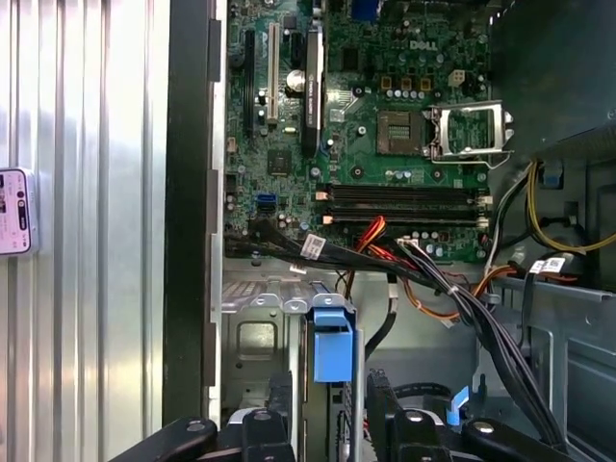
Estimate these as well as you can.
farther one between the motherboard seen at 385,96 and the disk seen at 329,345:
The motherboard.
